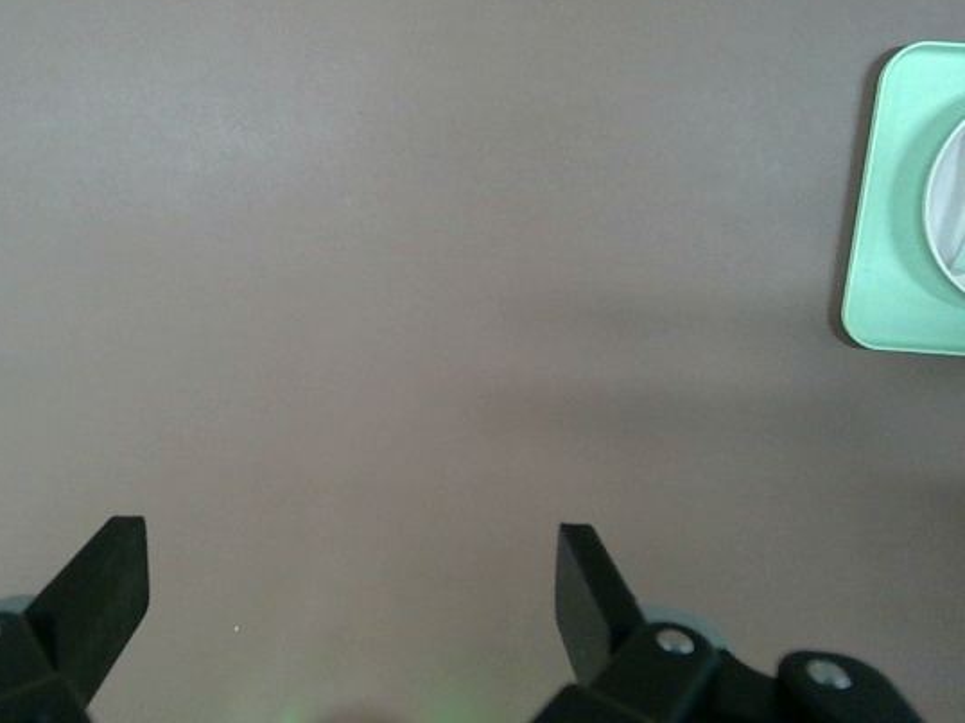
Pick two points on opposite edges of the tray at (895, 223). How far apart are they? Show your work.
Physical span ≈ 26.3 cm
Edge pixels: (902, 49), (902, 350)
Span in pixels = 350 − 49 = 301 px
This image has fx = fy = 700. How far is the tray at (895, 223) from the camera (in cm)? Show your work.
Distance from the camera = focal length × physical span ÷ span in pixels = 700 × 26.3 ÷ 301 = 61.2 cm
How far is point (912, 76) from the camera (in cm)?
59.1
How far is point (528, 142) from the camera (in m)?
0.611
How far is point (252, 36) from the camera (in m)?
0.606
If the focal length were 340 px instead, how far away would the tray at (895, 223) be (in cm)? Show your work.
Distance from the camera = focal length × physical span ÷ span in pixels = 340 × 26.3 ÷ 301 = 29.7 cm
